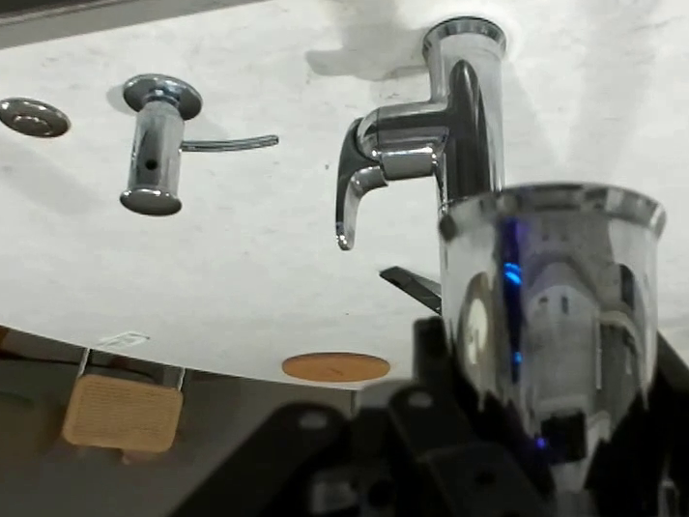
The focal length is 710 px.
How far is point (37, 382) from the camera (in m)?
4.689
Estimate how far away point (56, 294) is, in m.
0.874
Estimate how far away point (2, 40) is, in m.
0.438
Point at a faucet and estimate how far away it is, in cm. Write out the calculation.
Location: (427, 138)
Opposite edges: (347, 132), (502, 135)
Span in the image = √((502 - 347)² + (135 - 132)²) = 155 px
True span ≈ 9.0 cm
Distance = focal length × true span / span in the image = 710 × 9.0 / 155 = 41.2 cm
